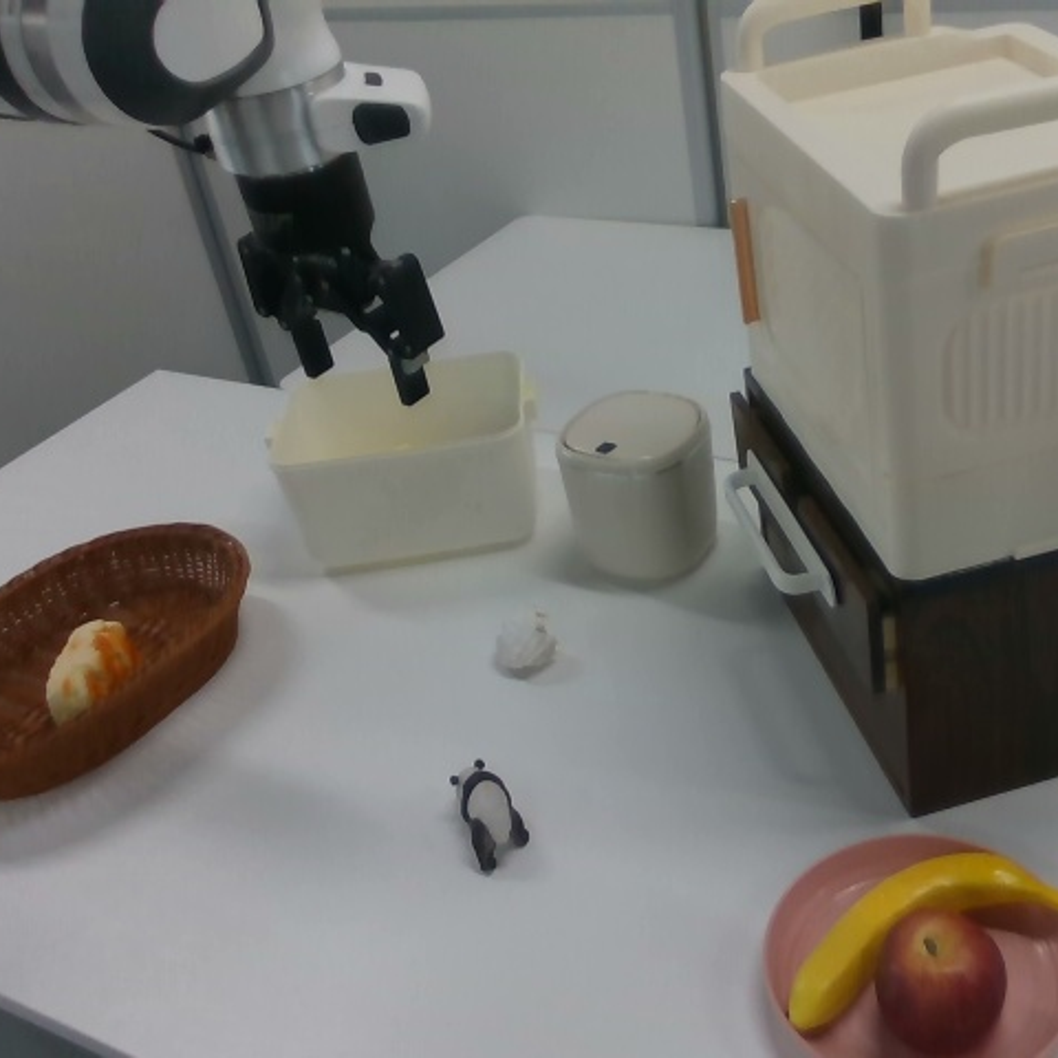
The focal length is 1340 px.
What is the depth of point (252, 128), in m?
0.76
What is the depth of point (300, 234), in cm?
80.9
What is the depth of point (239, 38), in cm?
69.4
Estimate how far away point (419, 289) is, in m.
0.84
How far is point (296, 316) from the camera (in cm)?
89.2
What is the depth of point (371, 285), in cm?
85.6
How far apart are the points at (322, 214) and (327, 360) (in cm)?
15.4
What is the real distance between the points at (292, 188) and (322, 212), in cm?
2.3
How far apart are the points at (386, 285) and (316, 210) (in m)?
0.06
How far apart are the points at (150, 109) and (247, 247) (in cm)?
20.5
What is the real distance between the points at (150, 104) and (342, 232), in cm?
15.9
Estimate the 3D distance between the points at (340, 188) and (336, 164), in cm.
1.9
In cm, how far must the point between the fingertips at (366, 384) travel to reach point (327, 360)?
4.4
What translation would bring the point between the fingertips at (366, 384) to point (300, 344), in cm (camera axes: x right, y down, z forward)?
-4.5, -2.7, -0.1
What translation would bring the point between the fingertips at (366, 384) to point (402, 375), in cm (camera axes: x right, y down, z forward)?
3.3, -0.1, -4.5
